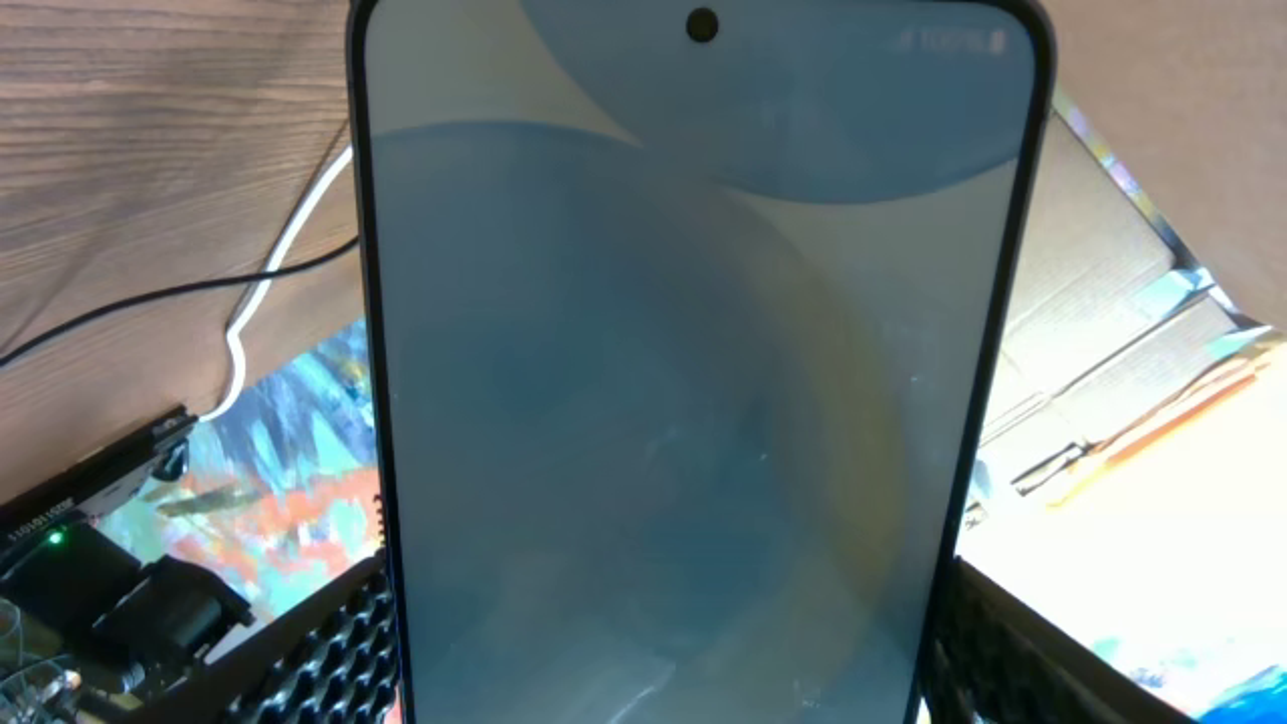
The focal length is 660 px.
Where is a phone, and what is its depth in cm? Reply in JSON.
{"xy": [694, 192], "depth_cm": 7.3}
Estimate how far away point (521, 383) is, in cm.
7.9
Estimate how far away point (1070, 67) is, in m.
0.62
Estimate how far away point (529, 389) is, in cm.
8.0
